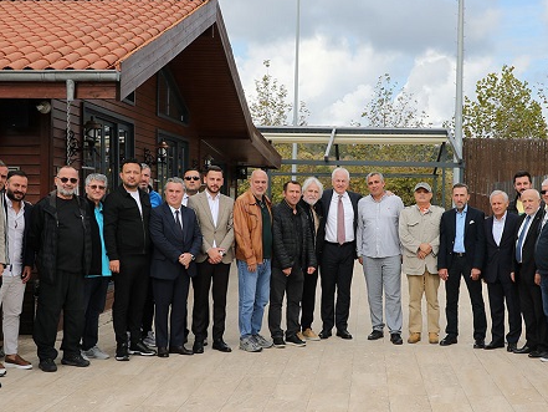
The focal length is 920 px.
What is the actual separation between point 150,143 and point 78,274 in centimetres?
572

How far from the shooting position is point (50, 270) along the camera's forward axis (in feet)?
25.2

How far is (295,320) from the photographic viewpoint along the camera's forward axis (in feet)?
29.8

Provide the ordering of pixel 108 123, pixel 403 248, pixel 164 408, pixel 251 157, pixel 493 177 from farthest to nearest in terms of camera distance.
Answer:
pixel 493 177
pixel 251 157
pixel 108 123
pixel 403 248
pixel 164 408

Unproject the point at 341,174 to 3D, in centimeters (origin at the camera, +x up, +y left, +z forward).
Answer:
(32, -69, 936)

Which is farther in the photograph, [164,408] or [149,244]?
[149,244]

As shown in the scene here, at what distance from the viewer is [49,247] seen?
767 centimetres

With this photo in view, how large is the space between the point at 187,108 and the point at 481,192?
12.7m

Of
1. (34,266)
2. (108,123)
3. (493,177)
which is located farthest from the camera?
(493,177)

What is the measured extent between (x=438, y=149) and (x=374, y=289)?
708 inches

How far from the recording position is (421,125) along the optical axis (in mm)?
38858

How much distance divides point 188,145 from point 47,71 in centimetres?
749

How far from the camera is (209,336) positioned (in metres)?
9.74

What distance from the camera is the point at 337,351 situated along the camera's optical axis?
28.2 feet

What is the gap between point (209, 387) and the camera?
22.5 feet

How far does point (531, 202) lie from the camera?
838 cm

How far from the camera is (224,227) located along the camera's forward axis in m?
8.67

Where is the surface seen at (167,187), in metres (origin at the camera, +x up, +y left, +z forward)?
(0.16, 0.94, 8.29)

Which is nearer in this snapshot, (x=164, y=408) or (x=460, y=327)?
(x=164, y=408)

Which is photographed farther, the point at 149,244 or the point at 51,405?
the point at 149,244

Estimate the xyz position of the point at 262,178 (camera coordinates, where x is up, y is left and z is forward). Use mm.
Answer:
(260, 101, 8810)

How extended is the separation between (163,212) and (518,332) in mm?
3603

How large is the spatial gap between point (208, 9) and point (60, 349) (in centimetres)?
488
